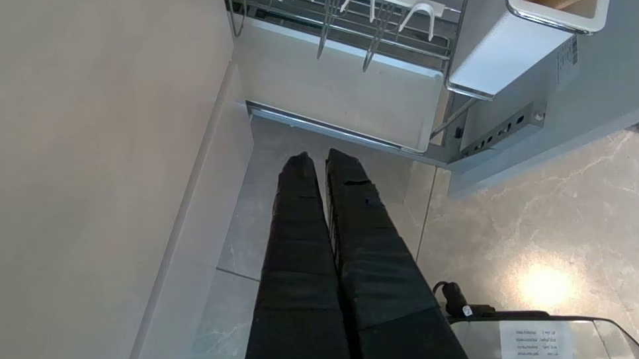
how far away is the spot at pixel (407, 70) from the camera in this shot

about 74.0 centimeters

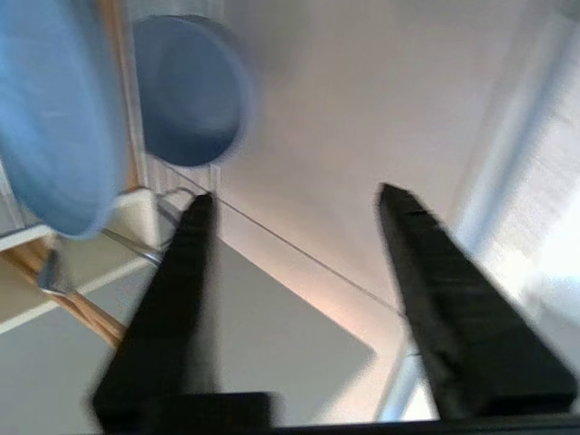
how far away is the spot at pixel (301, 353) from the camera in this shot

about 34.1 centimeters

